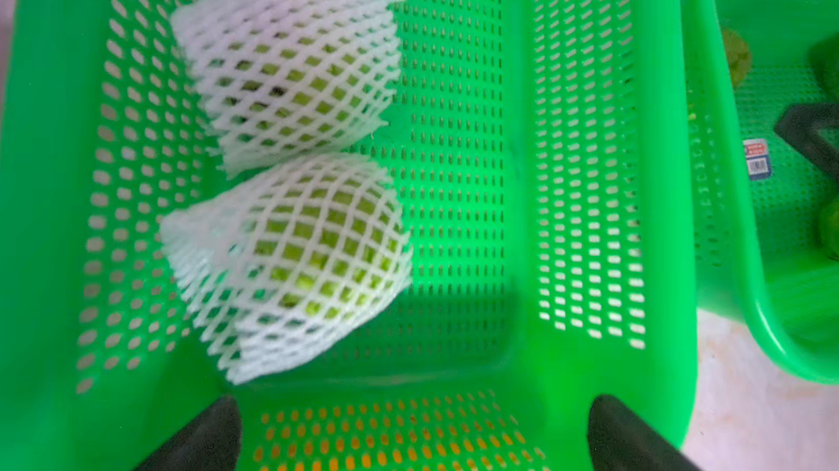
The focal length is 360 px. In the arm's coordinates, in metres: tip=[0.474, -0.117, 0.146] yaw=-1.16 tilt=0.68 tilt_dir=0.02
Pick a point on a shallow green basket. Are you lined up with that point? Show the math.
Shallow green basket: at (424, 431)
Spot straight below the gripper: (351, 335)
Gap right in the picture ≈ 0.034 m
Gap up in the picture ≈ -0.042 m
Picture right, in the arm's axes = (cos(yaw), sin(yaw)) = (cos(-1.16), sin(-1.16)) = (0.399, -0.917)
Picture up, in the arm's axes = (-sin(yaw), cos(yaw)) = (0.917, 0.399)
Move = gap right * picture right + gap up * picture up = 0.034 * (0.399, -0.917) + (-0.042) * (0.917, 0.399) = (-0.025, -0.048) m
Target = tip + move = (0.474, -0.117) + (-0.025, -0.048) = (0.449, -0.165) m
Distance to move = sqrt((-0.025)^2 + (-0.048)^2) = 0.054 m
Lined up (within 0.02 m)? 0.054 >= 0.02, so no
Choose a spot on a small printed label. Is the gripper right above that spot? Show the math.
Small printed label: at (757, 152)
Spot straight below the gripper: (351, 335)
Gap right in the picture ≈ 0.368 m
Gap up in the picture ≈ 0.136 m
Picture right, in the arm's axes = (cos(yaw), sin(yaw)) = (cos(-1.16), sin(-1.16)) = (0.399, -0.917)
Picture up, in the arm's axes = (-sin(yaw), cos(yaw)) = (0.917, 0.399)
Move = gap right * picture right + gap up * picture up = 0.368 * (0.399, -0.917) + 0.136 * (0.917, 0.399) = (0.272, -0.283) m
Target = tip + move = (0.474, -0.117) + (0.272, -0.283) = (0.746, -0.400) m
Distance to move = sqrt(0.272^2 + (-0.283)^2) = 0.393 m
Lined up (within 0.02 m)? 0.393 >= 0.02, so no
